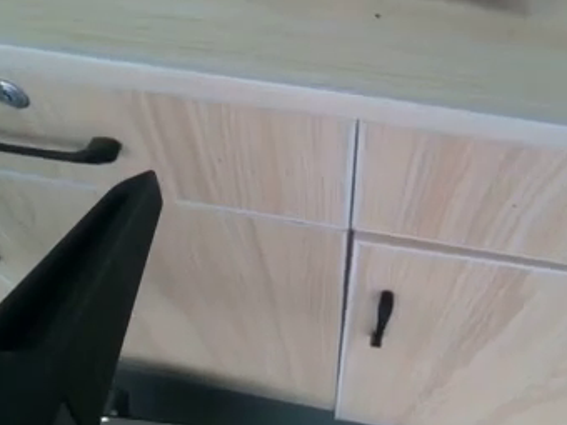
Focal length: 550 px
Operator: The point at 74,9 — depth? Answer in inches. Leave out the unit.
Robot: 11.5
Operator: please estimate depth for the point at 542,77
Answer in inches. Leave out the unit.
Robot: 10.5
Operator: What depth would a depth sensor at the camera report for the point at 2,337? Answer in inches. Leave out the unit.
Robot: 3.2
